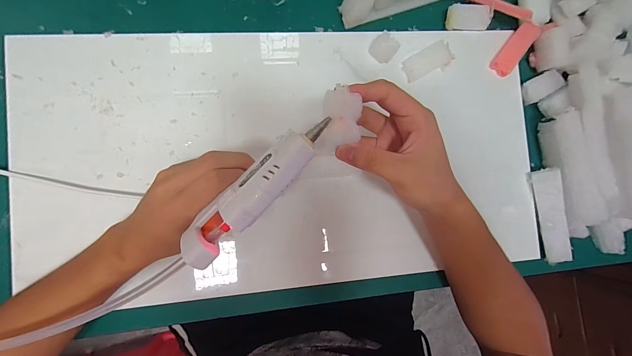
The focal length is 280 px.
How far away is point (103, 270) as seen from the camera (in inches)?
9.64

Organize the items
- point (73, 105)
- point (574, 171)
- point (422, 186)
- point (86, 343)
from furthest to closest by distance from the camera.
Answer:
1. point (86, 343)
2. point (574, 171)
3. point (73, 105)
4. point (422, 186)

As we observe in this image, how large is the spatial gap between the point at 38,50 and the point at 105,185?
0.16 meters

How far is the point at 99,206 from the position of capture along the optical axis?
0.38 metres

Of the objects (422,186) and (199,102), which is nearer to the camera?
(422,186)

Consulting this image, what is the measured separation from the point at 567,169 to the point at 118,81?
52.9cm

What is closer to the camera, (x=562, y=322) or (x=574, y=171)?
(x=574, y=171)

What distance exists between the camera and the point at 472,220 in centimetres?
27.2

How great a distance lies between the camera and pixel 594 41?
1.095 ft

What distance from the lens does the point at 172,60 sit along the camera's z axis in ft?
1.05

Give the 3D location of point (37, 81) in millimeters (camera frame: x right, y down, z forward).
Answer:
(-296, -103, 300)

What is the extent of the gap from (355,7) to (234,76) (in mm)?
156

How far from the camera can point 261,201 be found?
7.69 inches

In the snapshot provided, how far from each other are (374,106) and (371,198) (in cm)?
11.9

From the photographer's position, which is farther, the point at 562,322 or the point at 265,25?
the point at 562,322

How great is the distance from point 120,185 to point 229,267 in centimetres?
14.9

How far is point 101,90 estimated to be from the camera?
0.31 metres

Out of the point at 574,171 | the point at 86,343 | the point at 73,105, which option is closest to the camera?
the point at 73,105

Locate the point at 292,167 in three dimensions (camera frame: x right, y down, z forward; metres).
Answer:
(-0.017, -0.007, 0.200)

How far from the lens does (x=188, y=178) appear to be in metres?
0.22

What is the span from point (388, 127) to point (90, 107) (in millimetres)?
315

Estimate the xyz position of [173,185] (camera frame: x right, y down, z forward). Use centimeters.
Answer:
(-11.1, 0.6, 22.0)

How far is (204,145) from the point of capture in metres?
0.32
